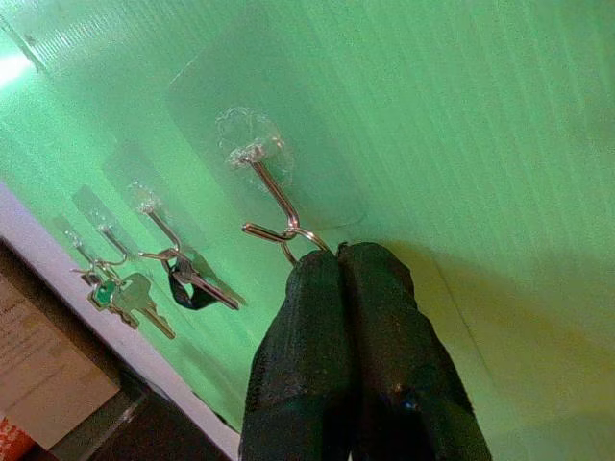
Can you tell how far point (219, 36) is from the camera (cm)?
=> 8.9 centimetres
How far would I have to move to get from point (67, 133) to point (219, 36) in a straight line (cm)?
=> 13.4 centimetres
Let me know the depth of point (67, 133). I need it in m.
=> 0.185 metres
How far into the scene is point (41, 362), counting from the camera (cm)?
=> 71.0 centimetres
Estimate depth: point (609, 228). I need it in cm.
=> 6.5 centimetres
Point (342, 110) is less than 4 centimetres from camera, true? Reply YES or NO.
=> NO
